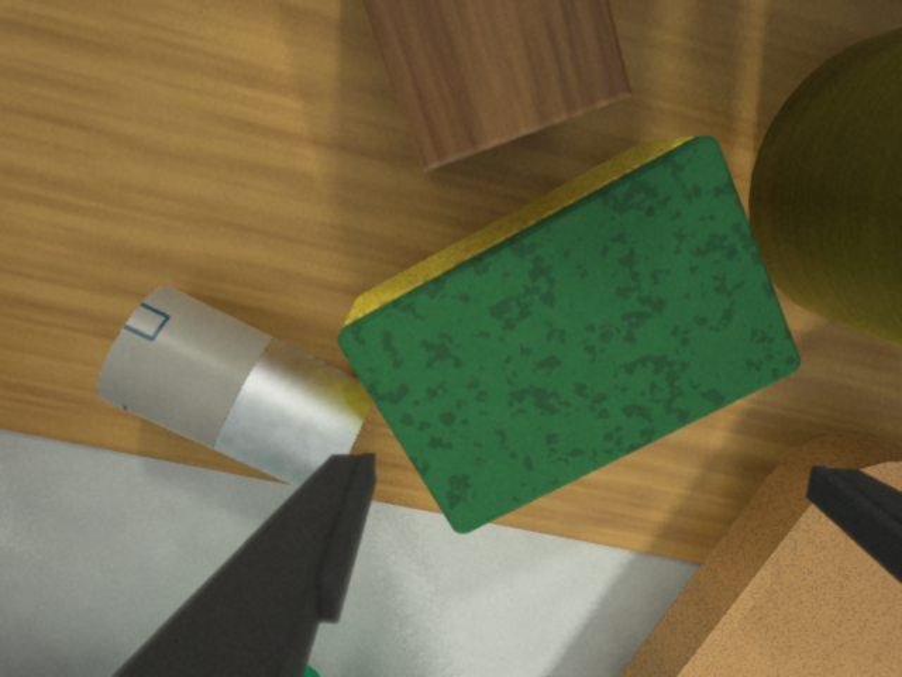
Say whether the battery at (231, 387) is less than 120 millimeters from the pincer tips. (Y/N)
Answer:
Y
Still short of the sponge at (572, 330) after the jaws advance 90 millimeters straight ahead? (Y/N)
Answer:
N
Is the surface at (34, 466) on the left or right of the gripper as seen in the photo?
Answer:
left
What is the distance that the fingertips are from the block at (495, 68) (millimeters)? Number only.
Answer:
70
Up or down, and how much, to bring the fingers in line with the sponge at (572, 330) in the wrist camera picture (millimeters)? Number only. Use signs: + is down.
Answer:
-16
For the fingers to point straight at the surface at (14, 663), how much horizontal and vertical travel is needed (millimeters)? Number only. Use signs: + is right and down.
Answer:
-172, +110
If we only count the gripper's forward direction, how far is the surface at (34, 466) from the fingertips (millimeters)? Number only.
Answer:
73
